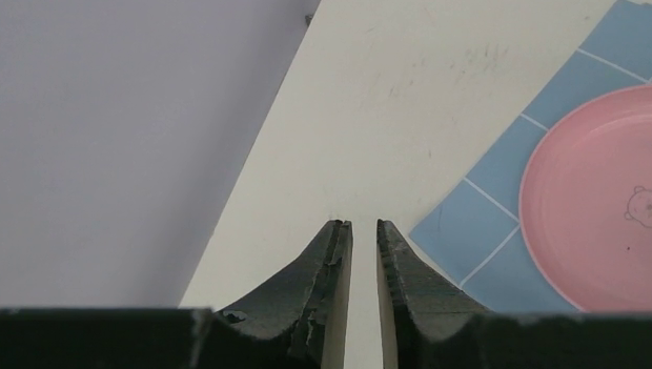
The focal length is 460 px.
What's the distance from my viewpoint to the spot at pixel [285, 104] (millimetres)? 631 millimetres.
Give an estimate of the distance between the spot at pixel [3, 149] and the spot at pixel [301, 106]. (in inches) 12.7 inches.
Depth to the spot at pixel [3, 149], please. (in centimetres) 47.0 centimetres.
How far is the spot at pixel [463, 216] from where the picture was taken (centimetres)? 43.4 centimetres.
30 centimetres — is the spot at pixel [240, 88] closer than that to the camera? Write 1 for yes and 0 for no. 0
